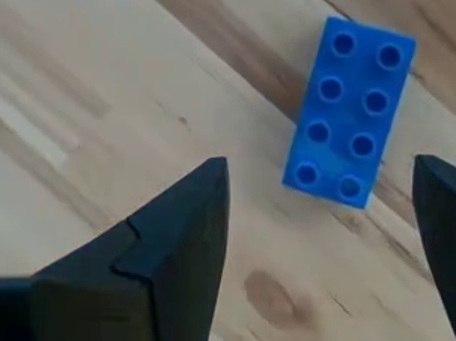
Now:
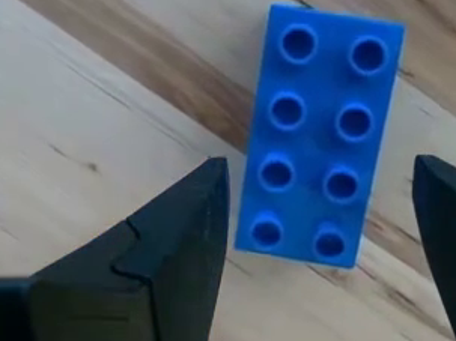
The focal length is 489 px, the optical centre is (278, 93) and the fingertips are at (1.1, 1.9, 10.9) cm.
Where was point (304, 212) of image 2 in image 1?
[334, 163]
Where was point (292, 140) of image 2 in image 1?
[332, 109]
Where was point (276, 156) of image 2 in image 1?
[319, 120]
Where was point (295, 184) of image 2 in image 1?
[330, 141]
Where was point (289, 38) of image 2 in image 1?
[338, 39]
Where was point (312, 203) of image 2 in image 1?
[340, 157]
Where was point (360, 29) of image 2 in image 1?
[385, 38]
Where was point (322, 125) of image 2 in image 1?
[353, 101]
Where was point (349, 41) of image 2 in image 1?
[378, 45]
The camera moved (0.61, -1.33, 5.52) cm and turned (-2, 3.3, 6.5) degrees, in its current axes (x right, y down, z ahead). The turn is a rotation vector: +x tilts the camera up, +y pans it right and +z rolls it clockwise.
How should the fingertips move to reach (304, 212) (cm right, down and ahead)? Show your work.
Same point in image 1: (334, 163)
Lens distortion: small
Without the rotation = (334, 163) rotated by (2, -3.3, -6.5) degrees = (312, 140)
Disparity in y = 140 − 212 = -72 px
Pixels from centre = 140 − 93 = 47 px
Depth = (focal length × move down − pixels from centre × move ahead) / disparity = (489 × (-1.33) − 47 × 5.52) / (-72) = (-650.37 − 259.44) / (-72) = -909.81 / (-72) = 12.6 cm
Right of the camera = (x − centre x) × depth / focal length = (304 − 278) × 12.6 / 489 = 0.7 cm
Down from the camera = (y − centre y) × depth / focal length = (212 − 93) × 12.6 / 489 = 3.1 cm
From the fingertips = (right, down, depth) − fingertips = (0.7, 3.1, 12.6) − (1.1, 1.9, 10.9) = (-0.4, 1.2, 1.7) cm
Is that point where the fingertips would close? maybe
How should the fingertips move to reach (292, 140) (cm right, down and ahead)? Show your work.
Same point in image 1: (332, 109)
Lens distortion: small
Without the rotation = (332, 109) rotated by (2, -3.3, -6.5) degrees = (304, 87)
Disparity in y = 87 − 140 = -53 px
Pixels from centre = 87 − 93 = -6 px
Depth = (focal length × move down − pixels from centre × move ahead) / disparity = (489 × (-1.33) − (-6) × 5.52) / (-53) = (-650.37 − (-33.12)) / (-53) = -617.25 / (-53) = 11.6 cm
Right of the camera = (x − centre x) × depth / focal length = (292 − 278) × 11.6 / 489 = 0.3 cm
Down from the camera = (y − centre y) × depth / focal length = (140 − 93) × 11.6 / 489 = 1.1 cm
From the fingertips = (right, down, depth) − fingertips = (0.3, 1.1, 11.6) − (1.1, 1.9, 10.9) = (-0.8, -0.8, 0.7) cm
Is that point where the fingertips would close? maybe
